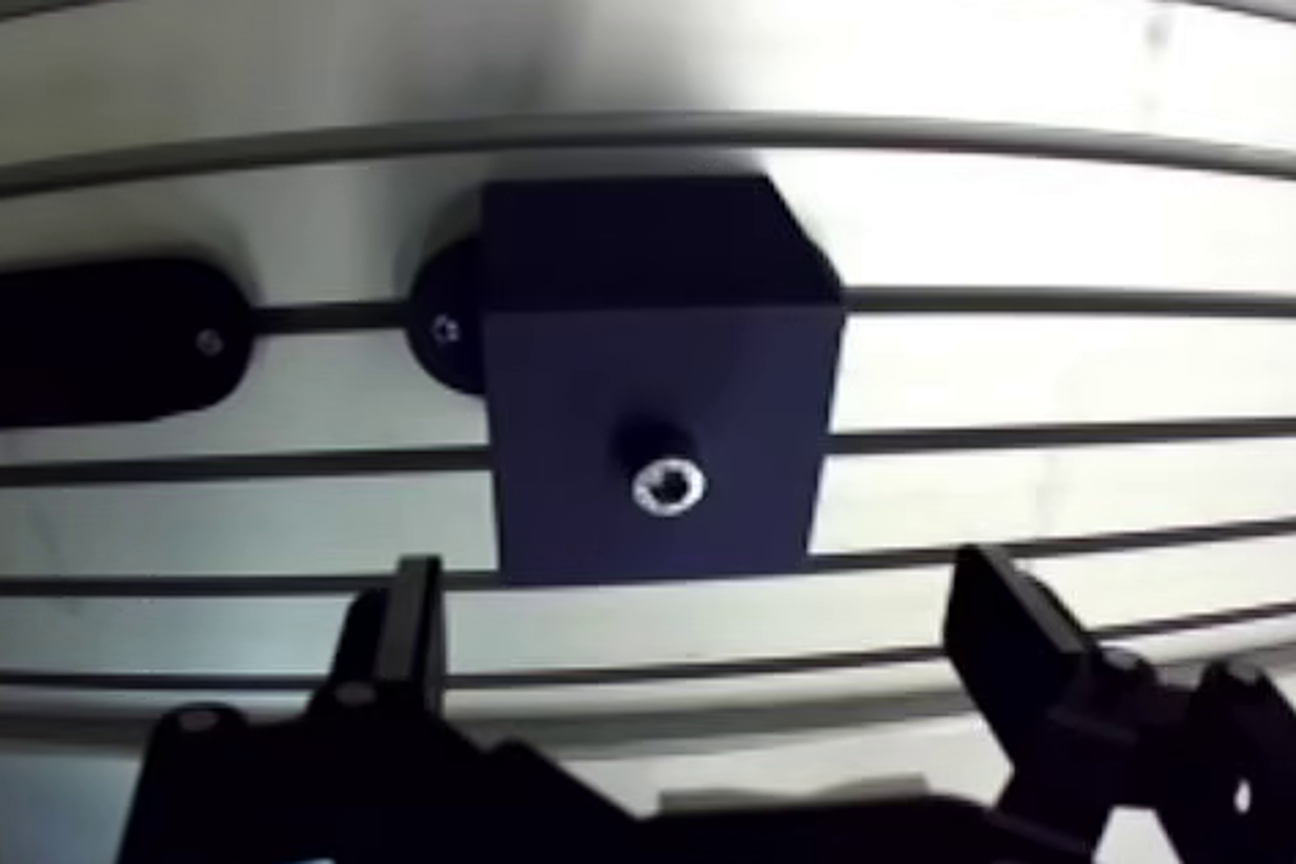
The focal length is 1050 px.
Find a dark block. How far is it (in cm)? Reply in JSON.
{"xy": [654, 370], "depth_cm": 21.4}
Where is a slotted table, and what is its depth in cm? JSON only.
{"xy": [1168, 231], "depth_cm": 26.5}
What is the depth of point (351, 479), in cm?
31.9
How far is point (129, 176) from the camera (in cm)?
26.0
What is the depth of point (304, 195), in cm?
26.3
